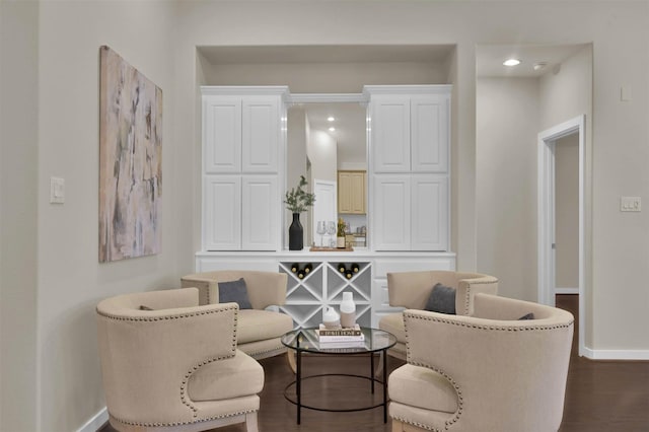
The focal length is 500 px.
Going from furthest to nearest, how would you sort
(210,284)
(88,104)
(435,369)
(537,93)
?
(537,93) → (210,284) → (88,104) → (435,369)

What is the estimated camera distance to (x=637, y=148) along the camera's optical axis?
4191 mm

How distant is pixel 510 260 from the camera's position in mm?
5504

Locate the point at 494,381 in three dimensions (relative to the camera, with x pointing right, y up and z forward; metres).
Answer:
(0.67, -0.66, 1.99)

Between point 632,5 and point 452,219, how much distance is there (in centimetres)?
233

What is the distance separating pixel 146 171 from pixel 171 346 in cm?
164

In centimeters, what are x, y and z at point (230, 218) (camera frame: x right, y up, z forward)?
(-83, -2, 442)

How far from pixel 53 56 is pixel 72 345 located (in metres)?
1.41

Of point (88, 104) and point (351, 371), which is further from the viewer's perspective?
point (351, 371)

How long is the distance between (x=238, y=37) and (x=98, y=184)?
2113mm

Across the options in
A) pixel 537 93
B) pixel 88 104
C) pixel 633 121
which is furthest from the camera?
pixel 537 93

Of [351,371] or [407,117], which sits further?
[407,117]

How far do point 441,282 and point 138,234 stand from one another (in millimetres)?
2246

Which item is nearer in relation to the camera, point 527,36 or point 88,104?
point 88,104

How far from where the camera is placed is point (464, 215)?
4.27 metres

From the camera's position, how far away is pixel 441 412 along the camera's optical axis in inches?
84.0

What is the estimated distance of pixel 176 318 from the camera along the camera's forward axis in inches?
86.2

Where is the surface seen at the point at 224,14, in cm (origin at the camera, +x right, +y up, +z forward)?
(-86, 173, 430)

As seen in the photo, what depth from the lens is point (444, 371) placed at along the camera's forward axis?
2088mm

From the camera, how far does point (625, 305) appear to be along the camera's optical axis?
165 inches

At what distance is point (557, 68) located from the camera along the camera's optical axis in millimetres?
4922

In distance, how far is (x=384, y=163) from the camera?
4441mm

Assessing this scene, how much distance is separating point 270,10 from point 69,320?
3.03 meters
